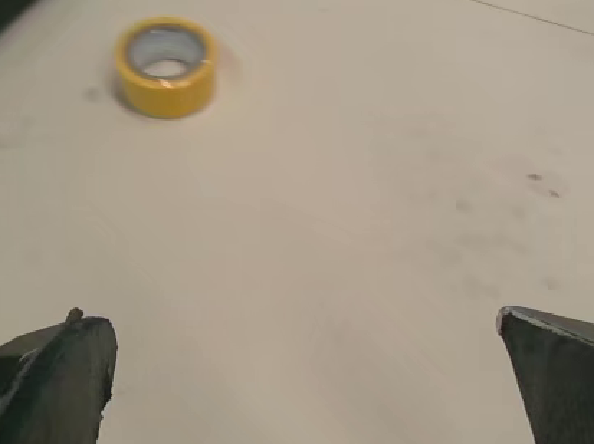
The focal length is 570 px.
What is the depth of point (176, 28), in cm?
26.3
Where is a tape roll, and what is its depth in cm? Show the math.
Pixel: (167, 55)
Opposite edges: (117, 67), (215, 67)
Size in the image = 215 - 117 = 98 px
True size ≈ 4.2 cm
Distance from the camera = focal length * true size / size in the image = 570 * 4.2 / 98 = 24.4 cm
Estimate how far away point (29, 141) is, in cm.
24.0
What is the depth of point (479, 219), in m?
0.24
